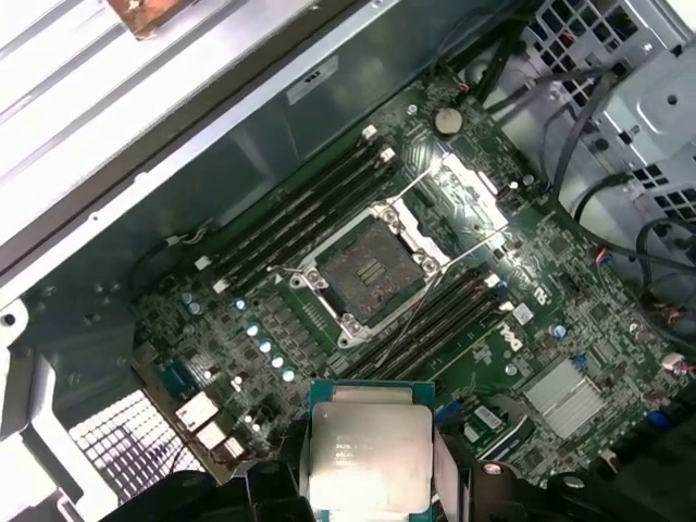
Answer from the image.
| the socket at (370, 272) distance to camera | 31.2 centimeters. |
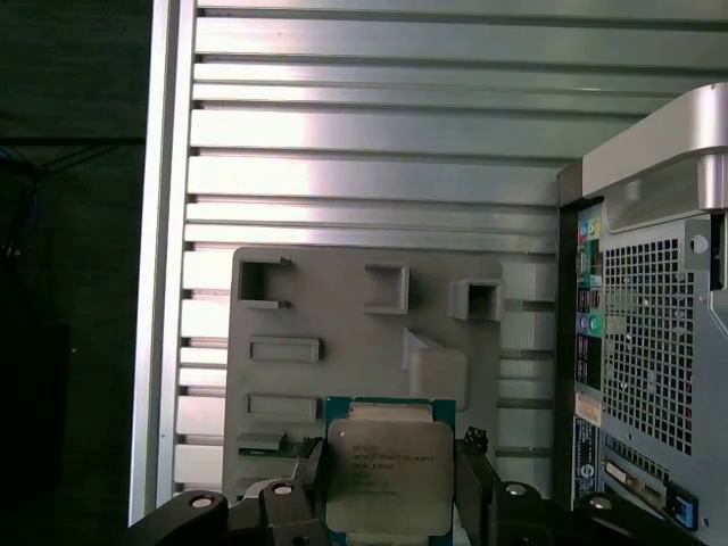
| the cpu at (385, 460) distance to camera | 15.1 centimeters. |
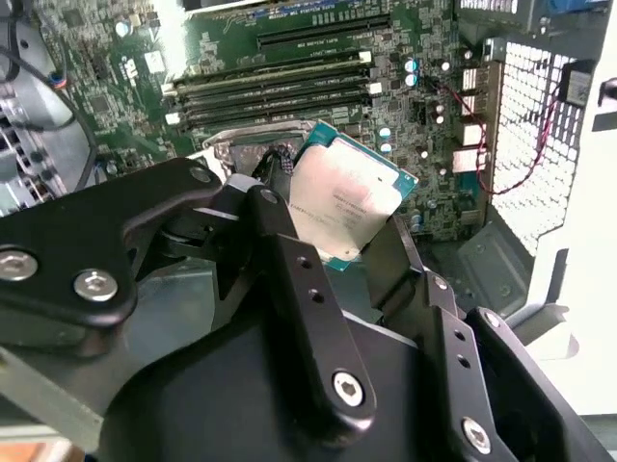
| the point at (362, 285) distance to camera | 32.3 centimeters. |
